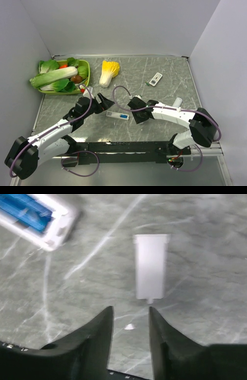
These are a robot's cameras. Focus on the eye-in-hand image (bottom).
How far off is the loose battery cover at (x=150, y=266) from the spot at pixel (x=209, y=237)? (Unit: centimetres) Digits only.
5.3
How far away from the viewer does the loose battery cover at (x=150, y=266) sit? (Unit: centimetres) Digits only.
16.9
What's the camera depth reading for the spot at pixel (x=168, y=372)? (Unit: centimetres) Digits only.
5.4
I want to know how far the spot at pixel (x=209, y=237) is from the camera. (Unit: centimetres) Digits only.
15.3
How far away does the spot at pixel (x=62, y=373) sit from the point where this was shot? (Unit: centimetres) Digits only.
5.4
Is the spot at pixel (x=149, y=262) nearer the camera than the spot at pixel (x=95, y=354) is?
No.
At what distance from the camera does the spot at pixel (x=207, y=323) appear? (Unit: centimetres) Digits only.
19.7
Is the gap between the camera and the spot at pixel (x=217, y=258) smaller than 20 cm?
Yes.
